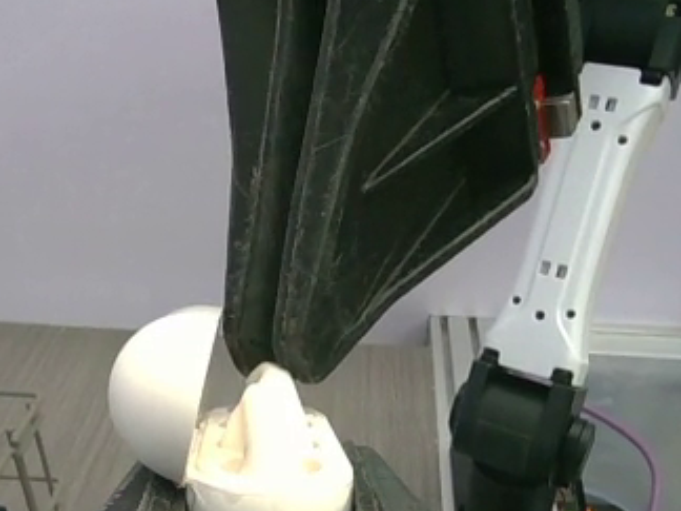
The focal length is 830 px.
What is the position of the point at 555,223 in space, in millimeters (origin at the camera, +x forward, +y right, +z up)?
(521, 131, 18)

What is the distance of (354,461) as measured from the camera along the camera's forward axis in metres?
0.12

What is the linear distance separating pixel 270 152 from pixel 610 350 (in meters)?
0.74

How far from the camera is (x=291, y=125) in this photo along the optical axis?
0.541ft

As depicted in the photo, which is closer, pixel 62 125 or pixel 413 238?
pixel 413 238

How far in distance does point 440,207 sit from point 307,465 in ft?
0.27

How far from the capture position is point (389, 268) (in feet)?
0.53

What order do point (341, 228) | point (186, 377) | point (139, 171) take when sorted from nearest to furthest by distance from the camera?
point (186, 377), point (341, 228), point (139, 171)

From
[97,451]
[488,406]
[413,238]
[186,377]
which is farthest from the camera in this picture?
[97,451]

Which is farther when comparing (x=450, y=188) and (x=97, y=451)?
(x=97, y=451)

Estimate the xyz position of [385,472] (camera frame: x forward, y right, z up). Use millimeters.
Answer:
(121, 7, -32)

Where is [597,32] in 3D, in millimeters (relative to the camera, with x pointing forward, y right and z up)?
(516, 151, 130)

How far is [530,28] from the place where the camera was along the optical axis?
0.570 feet

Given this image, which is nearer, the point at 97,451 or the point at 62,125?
the point at 97,451

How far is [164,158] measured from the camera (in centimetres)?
81.1

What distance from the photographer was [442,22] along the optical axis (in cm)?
16.3

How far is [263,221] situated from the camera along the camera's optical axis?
0.16m

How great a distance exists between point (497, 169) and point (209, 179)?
0.66 meters

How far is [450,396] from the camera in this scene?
75.2 cm

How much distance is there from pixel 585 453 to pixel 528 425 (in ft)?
0.14

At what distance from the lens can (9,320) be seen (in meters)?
0.90

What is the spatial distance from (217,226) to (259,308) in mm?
691

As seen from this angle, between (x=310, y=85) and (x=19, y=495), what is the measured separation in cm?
55.3
